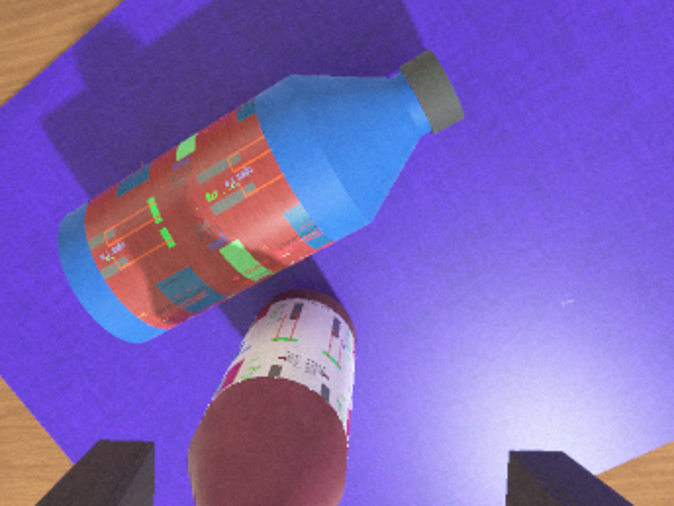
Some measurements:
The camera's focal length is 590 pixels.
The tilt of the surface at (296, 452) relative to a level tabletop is 66°.
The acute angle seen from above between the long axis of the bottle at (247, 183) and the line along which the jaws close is 32°.
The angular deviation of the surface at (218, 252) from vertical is 72°.
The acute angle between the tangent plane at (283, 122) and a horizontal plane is 34°.
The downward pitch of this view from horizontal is 75°.
